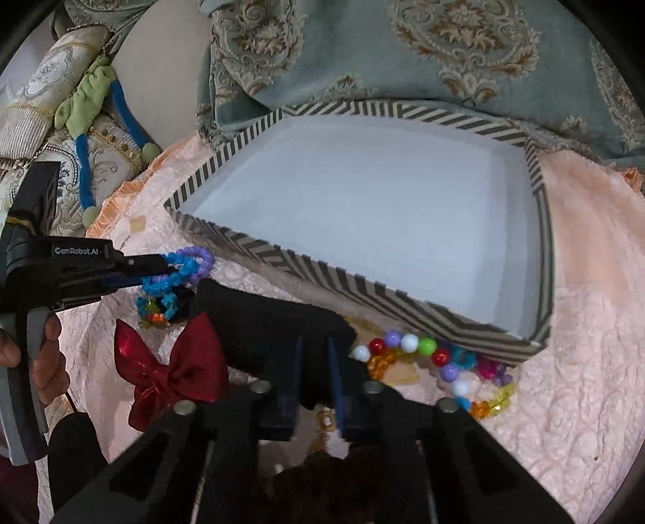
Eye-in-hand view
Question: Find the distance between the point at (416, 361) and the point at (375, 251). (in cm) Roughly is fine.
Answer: 8

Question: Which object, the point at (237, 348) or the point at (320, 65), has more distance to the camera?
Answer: point at (320, 65)

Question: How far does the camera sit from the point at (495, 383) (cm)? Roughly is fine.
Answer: 9

